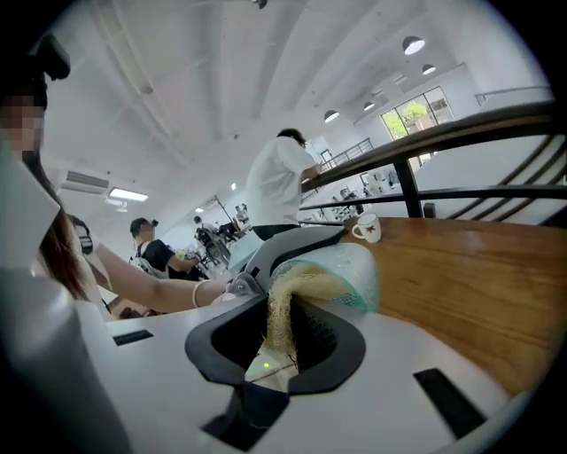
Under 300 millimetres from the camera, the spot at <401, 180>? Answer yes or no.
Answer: No
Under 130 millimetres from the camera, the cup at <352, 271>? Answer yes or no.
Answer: Yes
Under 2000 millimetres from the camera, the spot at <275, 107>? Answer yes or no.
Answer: No
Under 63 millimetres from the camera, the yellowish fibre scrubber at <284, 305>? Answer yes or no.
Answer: No
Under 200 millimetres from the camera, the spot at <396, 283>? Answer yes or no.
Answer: No
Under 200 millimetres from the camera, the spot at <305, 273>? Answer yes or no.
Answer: Yes
